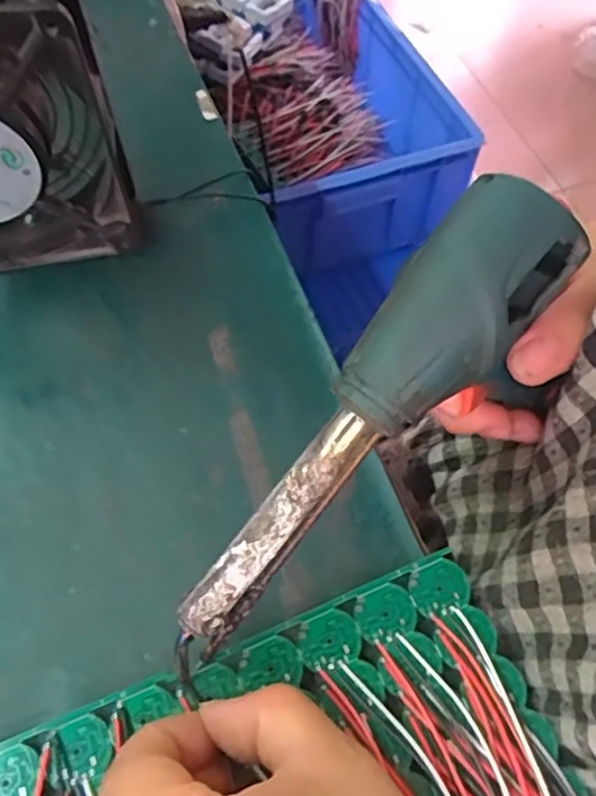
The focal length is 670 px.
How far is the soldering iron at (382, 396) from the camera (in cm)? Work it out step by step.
Edge pixels: (534, 183), (193, 700)
Actual size parallel to the image plane ≈ 18.9 cm
Apparent size = √((534 − 193)² + (700 − 183)²) = 619 px
Distance = focal length × actual size ÷ apparent size = 670 × 18.9 ÷ 619 = 20.5 cm
